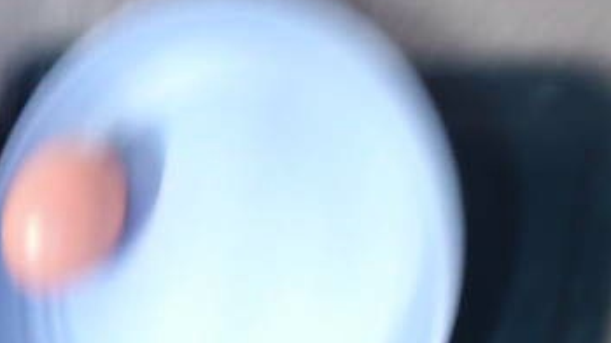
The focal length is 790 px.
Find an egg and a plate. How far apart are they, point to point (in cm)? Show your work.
Egg: at (67, 196), depth ≈ 29.0 cm
Plate: at (273, 301), depth ≈ 27.9 cm
Gap in the image plane ≈ 8.5 cm
Depth gap = 29.0 − 27.9 = 1.1 cm
Straight-line distance = √(gap in the image plane² + depth gap²) = √(8.5² + 1.1²) = 8.6 cm
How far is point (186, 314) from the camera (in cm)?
29.8
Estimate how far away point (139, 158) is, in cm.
31.2
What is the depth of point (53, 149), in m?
0.295
